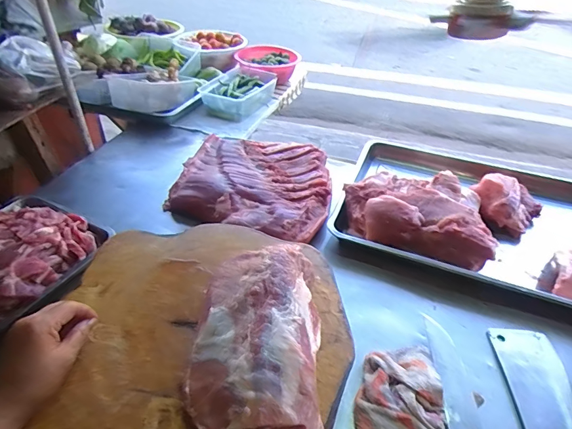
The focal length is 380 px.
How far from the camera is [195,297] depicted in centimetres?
53.8

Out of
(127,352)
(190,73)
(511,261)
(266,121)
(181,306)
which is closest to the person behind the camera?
(127,352)

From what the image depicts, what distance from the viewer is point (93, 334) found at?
19.07 inches

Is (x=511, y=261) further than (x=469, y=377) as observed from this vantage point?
Yes

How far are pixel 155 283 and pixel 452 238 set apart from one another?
0.506 m

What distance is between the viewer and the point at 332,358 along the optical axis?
0.473 m

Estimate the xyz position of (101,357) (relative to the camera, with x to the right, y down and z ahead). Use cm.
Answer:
(-22.5, 17.5, 46.6)

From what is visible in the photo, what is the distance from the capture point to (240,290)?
1.491ft

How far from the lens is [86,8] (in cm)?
136.1

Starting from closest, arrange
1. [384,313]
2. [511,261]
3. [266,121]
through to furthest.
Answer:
[384,313]
[511,261]
[266,121]

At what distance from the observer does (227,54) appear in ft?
4.362

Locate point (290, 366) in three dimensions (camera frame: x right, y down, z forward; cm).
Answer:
(0.5, 15.3, 38.6)

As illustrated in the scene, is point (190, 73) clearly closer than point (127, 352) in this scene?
No

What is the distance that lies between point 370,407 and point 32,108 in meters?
0.883

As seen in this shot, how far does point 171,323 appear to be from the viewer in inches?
19.83

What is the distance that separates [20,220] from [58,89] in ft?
1.298

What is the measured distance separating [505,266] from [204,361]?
59.5 cm

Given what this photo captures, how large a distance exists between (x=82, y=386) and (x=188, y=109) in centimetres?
86.9

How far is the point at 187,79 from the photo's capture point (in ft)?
3.821

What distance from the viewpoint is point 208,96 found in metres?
1.138

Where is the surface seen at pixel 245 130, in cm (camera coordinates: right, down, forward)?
(-12.0, -25.0, 114.2)

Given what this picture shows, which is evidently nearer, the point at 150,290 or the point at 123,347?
the point at 123,347

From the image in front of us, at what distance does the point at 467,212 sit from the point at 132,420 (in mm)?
633
